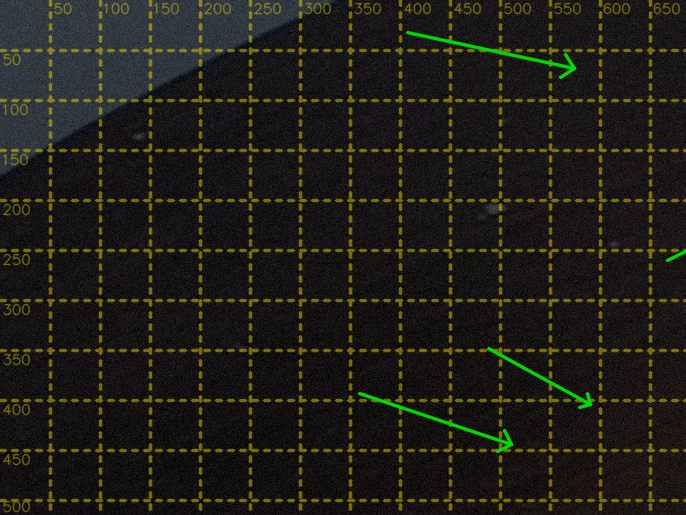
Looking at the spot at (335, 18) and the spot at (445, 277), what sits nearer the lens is the spot at (445, 277).
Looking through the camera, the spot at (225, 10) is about 45.4 centimeters away.
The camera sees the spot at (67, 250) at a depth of 43.6 centimeters.
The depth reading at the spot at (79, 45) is 44.6 centimeters.
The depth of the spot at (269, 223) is 39.3 centimeters.
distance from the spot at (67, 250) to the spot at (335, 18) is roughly 19.4 centimeters
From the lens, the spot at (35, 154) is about 48.6 centimeters away.
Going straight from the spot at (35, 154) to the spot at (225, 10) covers 14.7 centimeters.
